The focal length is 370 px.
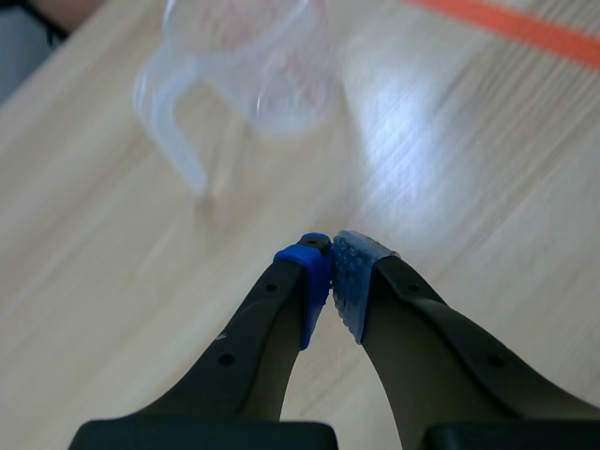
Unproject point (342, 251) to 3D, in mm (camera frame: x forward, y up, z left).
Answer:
(123, -6, -13)

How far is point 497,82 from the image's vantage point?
0.724ft

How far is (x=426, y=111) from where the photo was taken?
23.0cm

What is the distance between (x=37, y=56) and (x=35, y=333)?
637 millimetres

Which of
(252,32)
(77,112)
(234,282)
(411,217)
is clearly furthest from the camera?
(77,112)

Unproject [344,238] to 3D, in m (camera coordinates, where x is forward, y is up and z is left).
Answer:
(0.127, -0.002, -0.014)

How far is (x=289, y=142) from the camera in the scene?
25.5 centimetres

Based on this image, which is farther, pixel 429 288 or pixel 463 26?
pixel 463 26

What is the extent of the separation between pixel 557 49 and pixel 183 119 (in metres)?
0.262

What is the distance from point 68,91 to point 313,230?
12.53 inches

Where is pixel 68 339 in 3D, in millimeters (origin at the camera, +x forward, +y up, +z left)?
(257, -76, 164)

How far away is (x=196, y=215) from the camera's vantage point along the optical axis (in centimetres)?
25.9

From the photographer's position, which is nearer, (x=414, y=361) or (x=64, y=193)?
(x=414, y=361)

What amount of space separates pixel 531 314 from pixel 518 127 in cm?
10.6

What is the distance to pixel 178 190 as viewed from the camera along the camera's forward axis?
274 mm

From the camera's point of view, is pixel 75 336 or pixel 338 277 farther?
pixel 75 336

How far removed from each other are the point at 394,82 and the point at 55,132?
0.319 m

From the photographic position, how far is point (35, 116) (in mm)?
375

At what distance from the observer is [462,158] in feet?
0.692

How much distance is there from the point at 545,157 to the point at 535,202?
2.7 centimetres

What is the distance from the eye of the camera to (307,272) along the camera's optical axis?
0.110m

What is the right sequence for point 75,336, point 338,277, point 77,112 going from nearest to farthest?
point 338,277
point 75,336
point 77,112

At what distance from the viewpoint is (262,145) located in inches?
10.34
